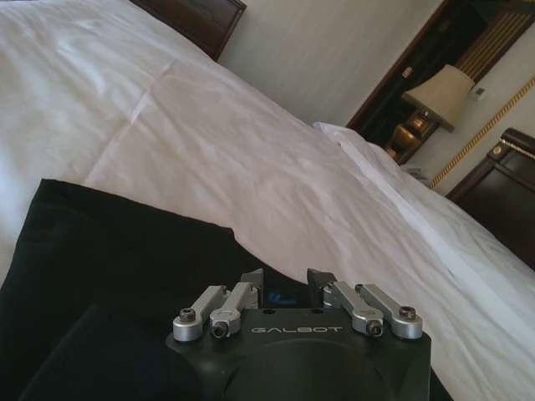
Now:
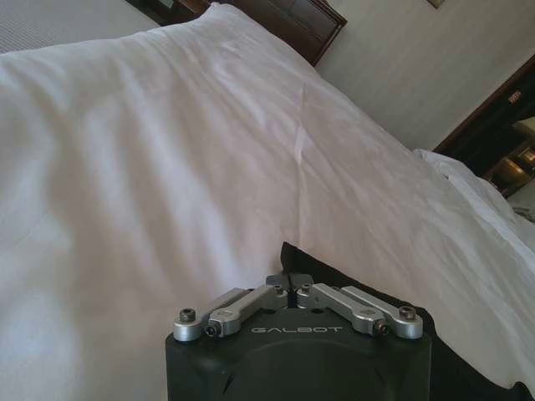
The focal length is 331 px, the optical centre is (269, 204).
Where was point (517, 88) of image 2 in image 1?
[408, 65]
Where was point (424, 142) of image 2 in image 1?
[335, 119]
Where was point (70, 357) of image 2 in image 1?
out of view
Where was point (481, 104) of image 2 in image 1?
[381, 80]
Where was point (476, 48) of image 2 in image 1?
[370, 28]
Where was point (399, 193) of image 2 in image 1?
[262, 151]
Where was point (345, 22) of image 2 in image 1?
[245, 6]
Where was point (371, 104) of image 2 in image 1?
[284, 86]
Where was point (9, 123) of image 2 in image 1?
out of view
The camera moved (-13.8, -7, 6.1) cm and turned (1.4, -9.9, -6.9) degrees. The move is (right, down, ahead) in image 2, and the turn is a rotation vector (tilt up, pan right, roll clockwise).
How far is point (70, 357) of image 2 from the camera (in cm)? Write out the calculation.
Same point in image 1: out of view, so can't triangulate
Estimated depth ~ 13.1 cm
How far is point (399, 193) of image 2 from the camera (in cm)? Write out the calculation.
Same point in image 1: (262, 151)
Lens distortion: small
With the camera's turn undone = (262, 151) rotated by (-1.4, 9.9, 6.9) degrees = (325, 162)
Parallax in x = 325 - 399 = -74 px
Pixels from centre = 325 - 269 = 56 px
Depth = (focal length * move right - pixels from centre * move ahead) / parallax = (331 * (-13.8) - 56 * 6.1) / (-74) = (-4567.8 - 341.6) / (-74) = -4909.4 / (-74) = 66.3 cm
